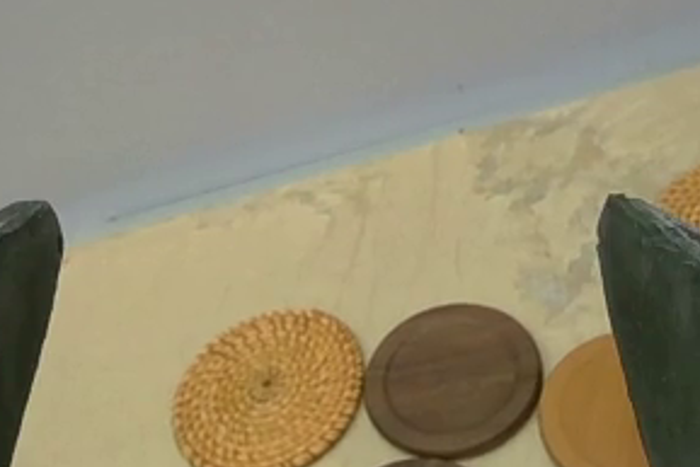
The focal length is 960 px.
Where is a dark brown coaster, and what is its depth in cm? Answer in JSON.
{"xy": [454, 381], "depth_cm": 47.1}
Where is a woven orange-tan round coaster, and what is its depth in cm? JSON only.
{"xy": [267, 395], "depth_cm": 50.2}
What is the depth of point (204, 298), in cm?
58.1
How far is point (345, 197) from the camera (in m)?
0.615
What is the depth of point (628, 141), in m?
0.572
